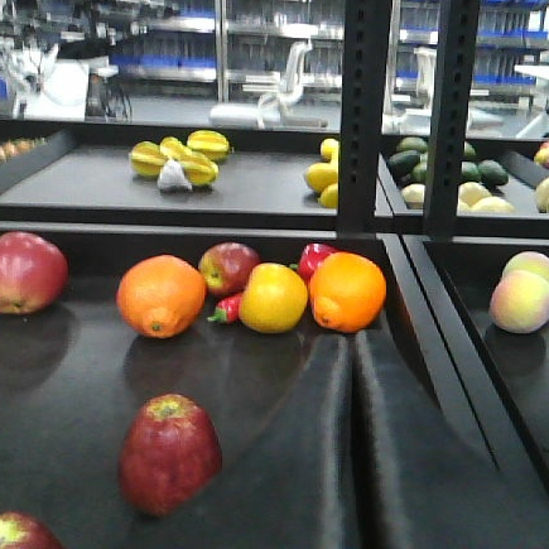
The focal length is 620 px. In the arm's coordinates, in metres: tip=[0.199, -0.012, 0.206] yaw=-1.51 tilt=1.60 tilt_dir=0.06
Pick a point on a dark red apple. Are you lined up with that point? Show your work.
Dark red apple: pixel (168, 453)
Where the gripper would land, going straight down: below the picture
Gap right in the picture ≈ -0.104 m
Gap up in the picture ≈ 0.252 m
Picture right, in the arm's axes = (cos(yaw), sin(yaw)) = (cos(-1.51), sin(-1.51)) = (0.061, -0.998)
Picture up, in the arm's axes = (-sin(yaw), cos(yaw)) = (0.998, 0.061)
Move = gap right × picture right + gap up × picture up = -0.104 × (0.061, -0.998) + 0.252 × (0.998, 0.061) = (0.245, 0.119) m
Target = tip + move = (0.199, -0.012) + (0.245, 0.119) = (0.444, 0.107) m
Distance to move = √(0.245² + 0.119²) = 0.272 m
Lined up (within 0.02 m)? 0.272 ≥ 0.02, so no
